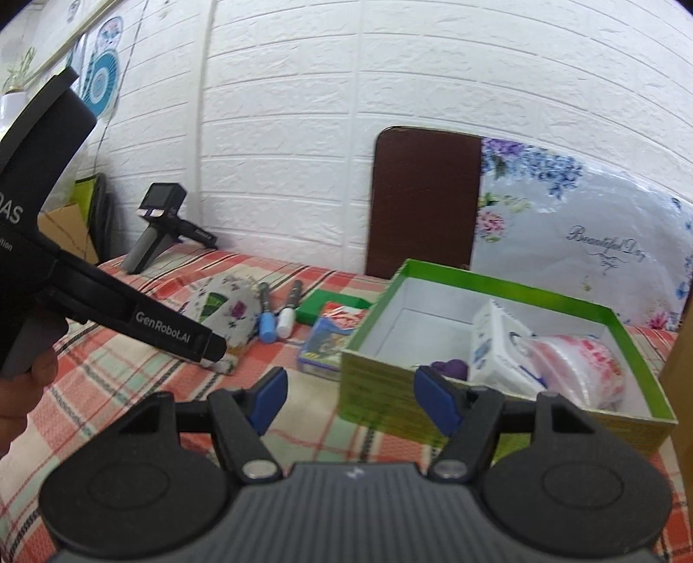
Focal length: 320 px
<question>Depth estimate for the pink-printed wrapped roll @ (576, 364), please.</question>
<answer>21.9 centimeters</answer>
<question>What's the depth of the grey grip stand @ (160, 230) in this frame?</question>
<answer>49.8 centimeters</answer>
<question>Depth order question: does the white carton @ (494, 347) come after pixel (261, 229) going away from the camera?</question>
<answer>no</answer>
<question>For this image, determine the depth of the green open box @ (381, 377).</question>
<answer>20.7 centimeters</answer>
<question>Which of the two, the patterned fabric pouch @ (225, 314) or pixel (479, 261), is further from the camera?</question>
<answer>pixel (479, 261)</answer>
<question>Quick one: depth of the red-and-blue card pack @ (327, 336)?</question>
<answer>30.7 centimeters</answer>
